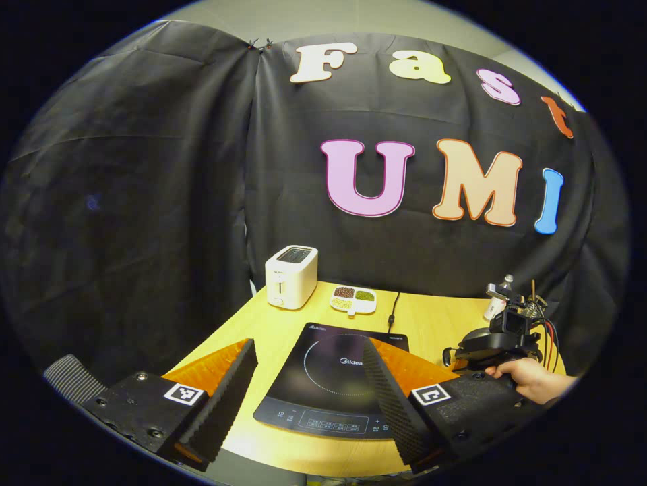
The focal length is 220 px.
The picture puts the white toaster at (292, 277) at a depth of 59.6 centimetres.
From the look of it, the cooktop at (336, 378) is 33.4 centimetres from the camera.
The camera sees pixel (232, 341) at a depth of 45.3 centimetres.
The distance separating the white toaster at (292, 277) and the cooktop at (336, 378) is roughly 33.9 centimetres.
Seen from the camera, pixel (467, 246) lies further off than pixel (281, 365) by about 23.5 centimetres.
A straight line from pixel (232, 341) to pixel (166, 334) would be 32.2 centimetres long.
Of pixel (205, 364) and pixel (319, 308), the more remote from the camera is pixel (319, 308).
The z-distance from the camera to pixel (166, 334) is 52.8 centimetres.
